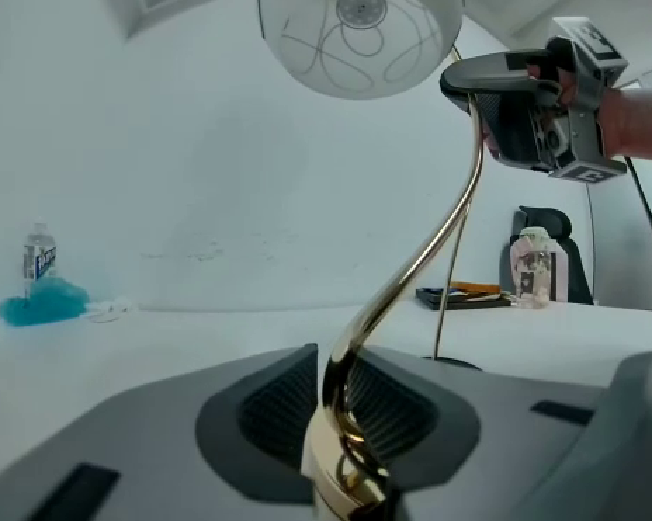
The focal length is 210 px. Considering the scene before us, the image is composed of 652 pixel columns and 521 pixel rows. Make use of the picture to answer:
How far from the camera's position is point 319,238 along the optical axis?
496 millimetres

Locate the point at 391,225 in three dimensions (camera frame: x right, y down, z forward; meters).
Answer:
(0.175, -0.093, 0.545)

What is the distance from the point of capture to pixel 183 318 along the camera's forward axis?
379 mm

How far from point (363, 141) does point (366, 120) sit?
0.237 ft

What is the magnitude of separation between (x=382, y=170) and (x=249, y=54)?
20.29 inches

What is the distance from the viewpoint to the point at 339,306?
0.51m

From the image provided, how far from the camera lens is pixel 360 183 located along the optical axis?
1.692ft

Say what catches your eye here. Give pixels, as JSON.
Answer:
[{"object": "brass stem", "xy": [333, 382]}]

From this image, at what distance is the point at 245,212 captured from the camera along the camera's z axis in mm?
448

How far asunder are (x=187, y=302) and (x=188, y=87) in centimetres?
53.8

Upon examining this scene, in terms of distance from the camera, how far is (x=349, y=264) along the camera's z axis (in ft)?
1.70

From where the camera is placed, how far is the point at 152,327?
1.009 ft

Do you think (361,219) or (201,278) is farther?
(361,219)

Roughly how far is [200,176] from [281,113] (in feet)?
0.83

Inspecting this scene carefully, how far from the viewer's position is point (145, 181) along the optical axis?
382mm

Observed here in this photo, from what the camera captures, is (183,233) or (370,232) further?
(370,232)

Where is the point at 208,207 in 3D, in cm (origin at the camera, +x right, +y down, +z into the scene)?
(-26.1, -11.4, 42.7)
